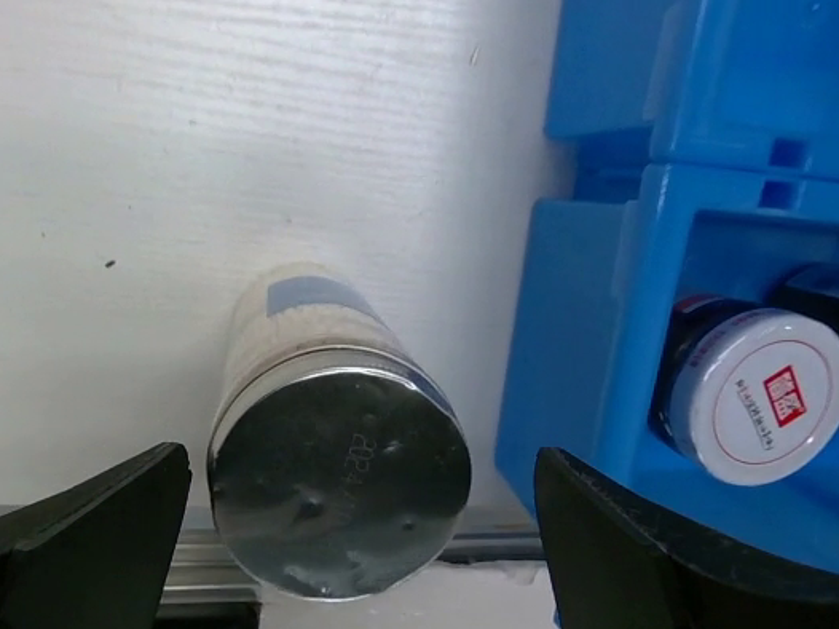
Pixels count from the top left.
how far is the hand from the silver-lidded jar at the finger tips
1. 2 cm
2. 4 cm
1
